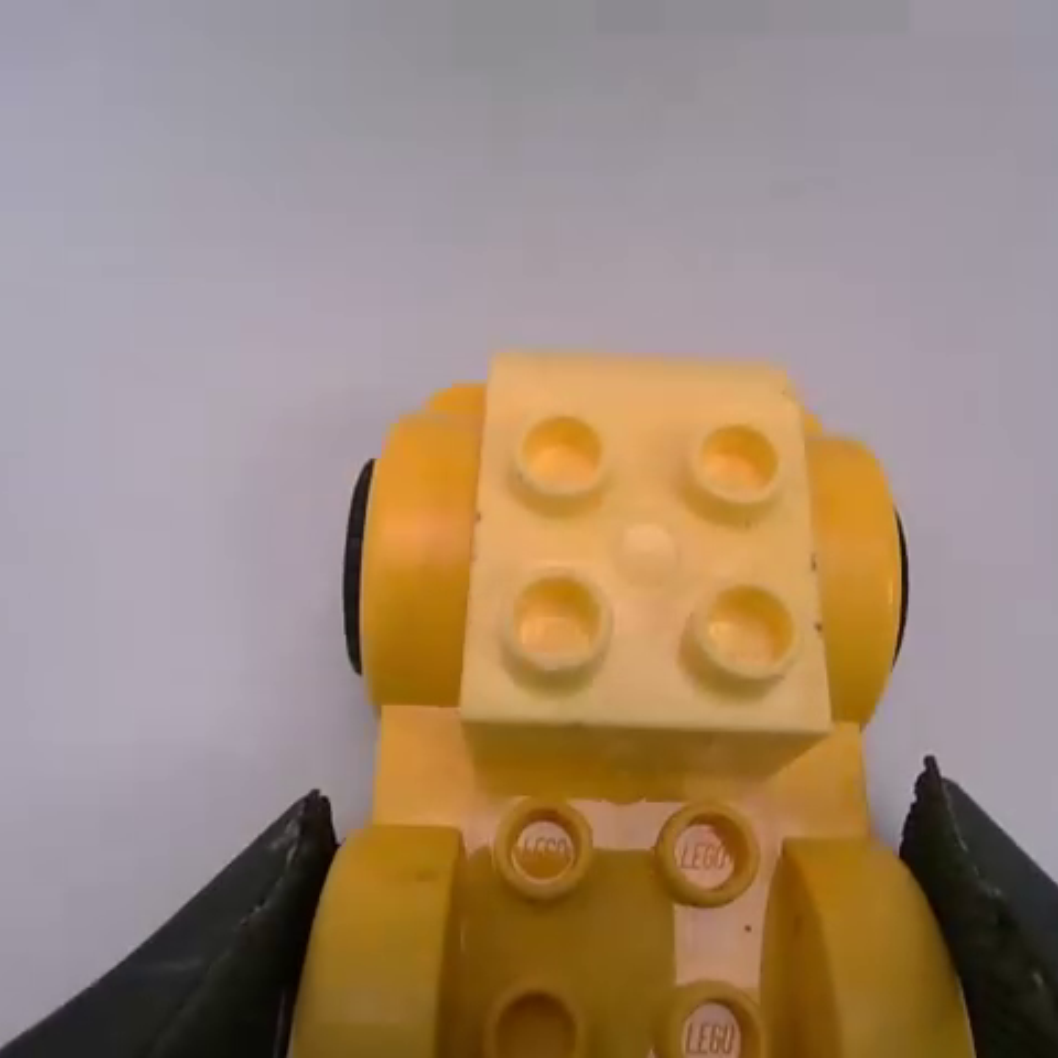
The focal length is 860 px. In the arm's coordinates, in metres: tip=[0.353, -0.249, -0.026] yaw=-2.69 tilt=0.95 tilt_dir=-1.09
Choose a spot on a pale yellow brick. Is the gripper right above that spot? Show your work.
Pale yellow brick: at (646, 554)
Spot straight below the gripper: (581, 849)
Error right in the picture ~ 0.007 m
Error up in the picture ~ 0.020 m
Picture right, in the arm's axes = (cos(yaw), sin(yaw)) = (cos(-2.69), sin(-2.69)) = (-0.900, -0.436)
Picture up, in the arm's axes = (-sin(yaw), cos(yaw)) = (0.436, -0.900)
Move = error right * picture right + error up * picture up = 0.007 * (-0.900, -0.436) + 0.020 * (0.436, -0.900) = (0.002, -0.021) m
New position = tip + move = (0.353, -0.249) + (0.002, -0.021) = (0.355, -0.270) m
Distance to move = sqrt(0.002**2 + (-0.021)**2) = 0.021 m
Lined up (within 0.02 m)? 0.021 >= 0.02, so no
